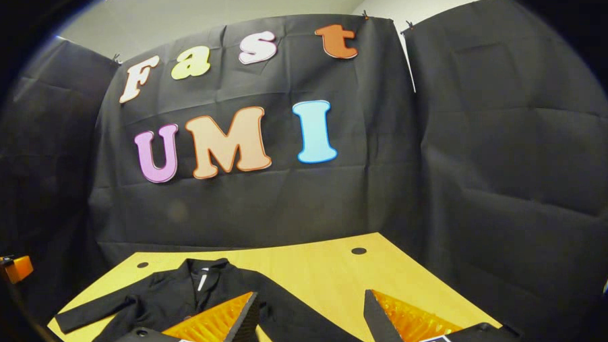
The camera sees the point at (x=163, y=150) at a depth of 0.963 m.
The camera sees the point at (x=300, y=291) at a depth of 0.504 m.
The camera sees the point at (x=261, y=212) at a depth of 0.972 m.
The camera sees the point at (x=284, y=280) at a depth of 0.565 m.
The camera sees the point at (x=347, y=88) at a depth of 0.981 m.
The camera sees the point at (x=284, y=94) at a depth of 0.980 m.
